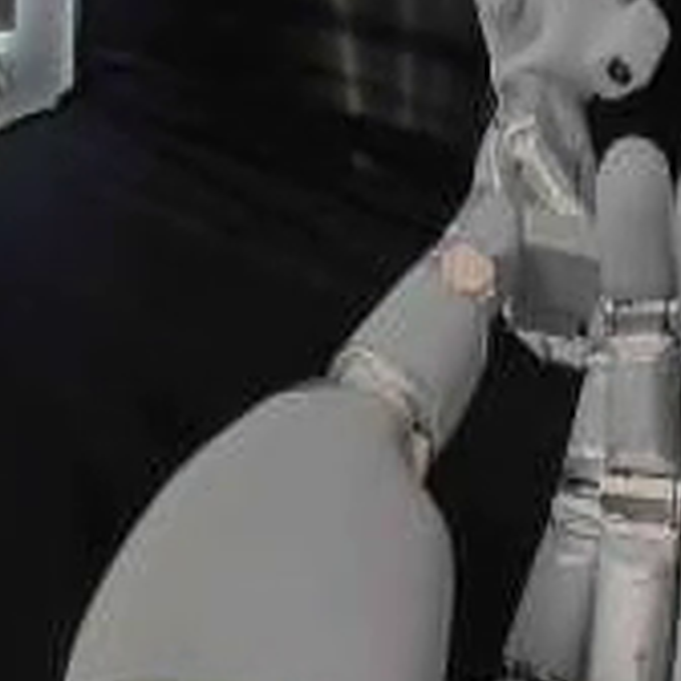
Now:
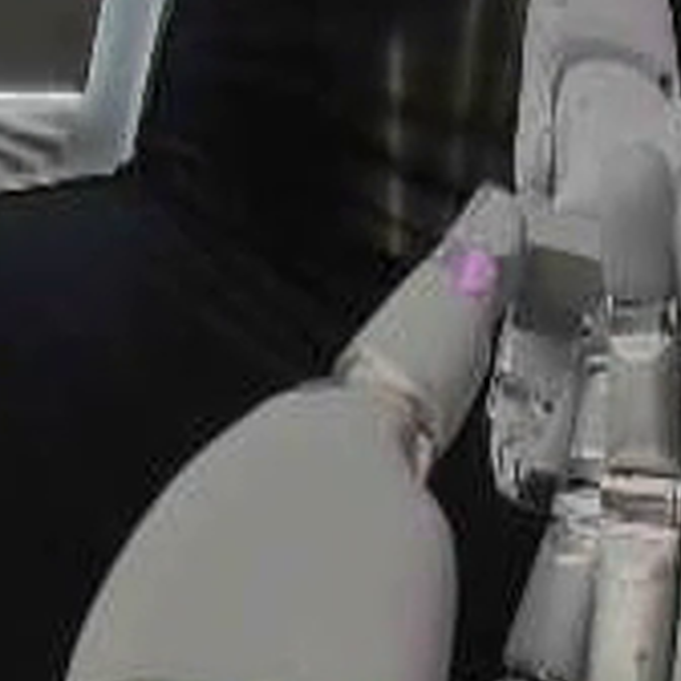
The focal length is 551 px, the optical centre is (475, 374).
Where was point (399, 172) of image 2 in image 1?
[349, 29]
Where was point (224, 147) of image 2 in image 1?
[166, 45]
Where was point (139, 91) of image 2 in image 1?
[69, 12]
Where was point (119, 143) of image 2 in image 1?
[57, 72]
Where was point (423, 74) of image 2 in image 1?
out of view
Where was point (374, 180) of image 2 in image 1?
[324, 43]
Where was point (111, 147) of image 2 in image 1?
[50, 78]
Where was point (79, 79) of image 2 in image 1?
[6, 17]
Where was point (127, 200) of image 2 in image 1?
[75, 127]
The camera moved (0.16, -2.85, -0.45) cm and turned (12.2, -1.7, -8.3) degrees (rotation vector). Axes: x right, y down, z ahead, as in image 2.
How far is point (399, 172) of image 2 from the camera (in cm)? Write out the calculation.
Match in image 1: (349, 29)
Lens distortion: too large to triangulate
Depth by eye ≈ 134.9 cm
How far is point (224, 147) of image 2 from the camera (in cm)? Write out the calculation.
Match in image 1: (166, 45)
Lens distortion: too large to triangulate
Depth by eye ≈ 145.9 cm
